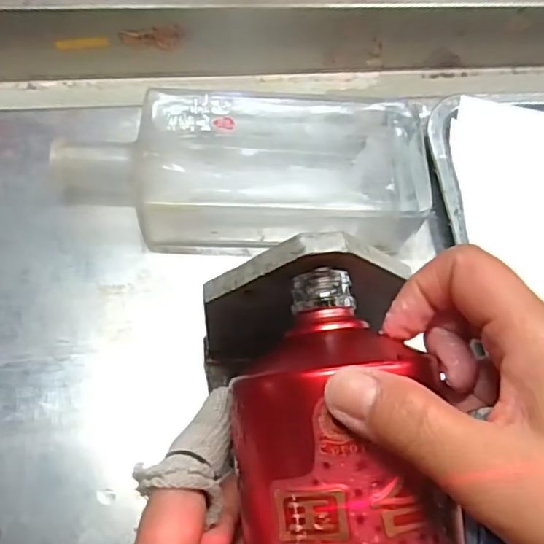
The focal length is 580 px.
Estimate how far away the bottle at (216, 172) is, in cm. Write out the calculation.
Endpoints: (51, 167), (428, 172)
Actual size ≈ 23.8 cm
Apparent size = √((428 − 51)² + (172 − 167)²) = 377 px
Depth = focal length × actual size ÷ apparent size = 580 × 23.8 ÷ 377 = 36.6 cm
